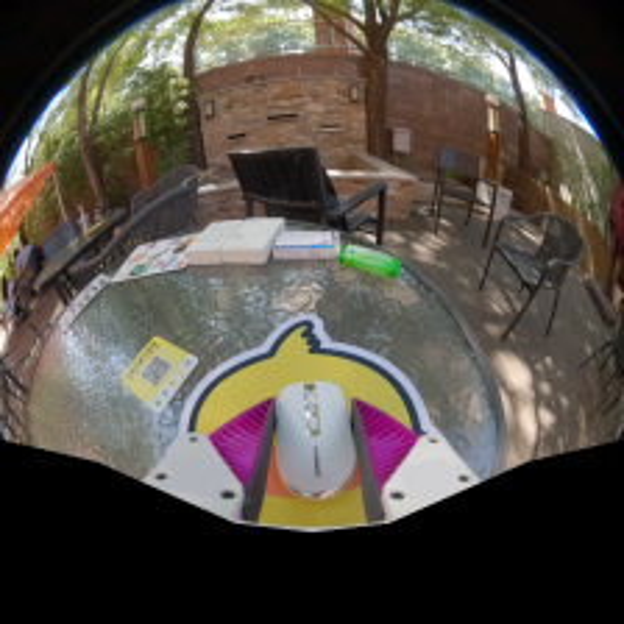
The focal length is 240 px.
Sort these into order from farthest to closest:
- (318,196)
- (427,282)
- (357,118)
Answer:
(357,118)
(318,196)
(427,282)

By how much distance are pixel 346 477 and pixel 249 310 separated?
221mm

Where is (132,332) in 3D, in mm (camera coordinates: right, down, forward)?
(-255, 31, 273)

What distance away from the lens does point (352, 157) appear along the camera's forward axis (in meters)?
3.255

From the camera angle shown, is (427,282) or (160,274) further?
(160,274)

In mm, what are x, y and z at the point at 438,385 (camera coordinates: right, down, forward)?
(123, 72, 206)

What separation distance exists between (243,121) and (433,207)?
3040 mm

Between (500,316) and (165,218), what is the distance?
1.832 metres

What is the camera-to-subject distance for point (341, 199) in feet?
6.769

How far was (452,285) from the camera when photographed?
1459mm

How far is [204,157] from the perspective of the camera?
310.8 cm

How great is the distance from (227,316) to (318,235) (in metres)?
0.208

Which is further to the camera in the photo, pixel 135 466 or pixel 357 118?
pixel 357 118

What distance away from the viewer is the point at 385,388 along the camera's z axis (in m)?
0.209

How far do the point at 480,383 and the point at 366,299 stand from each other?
17.2cm

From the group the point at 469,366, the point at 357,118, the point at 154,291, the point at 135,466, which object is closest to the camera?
the point at 135,466

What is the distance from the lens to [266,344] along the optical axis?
0.833ft

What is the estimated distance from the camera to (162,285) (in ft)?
1.143

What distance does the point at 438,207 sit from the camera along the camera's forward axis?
1846 millimetres

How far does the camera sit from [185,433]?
179 millimetres

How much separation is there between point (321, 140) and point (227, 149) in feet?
4.970

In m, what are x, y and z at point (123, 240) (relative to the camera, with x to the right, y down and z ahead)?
(-0.594, -0.221, 0.567)

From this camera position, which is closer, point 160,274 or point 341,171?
point 160,274
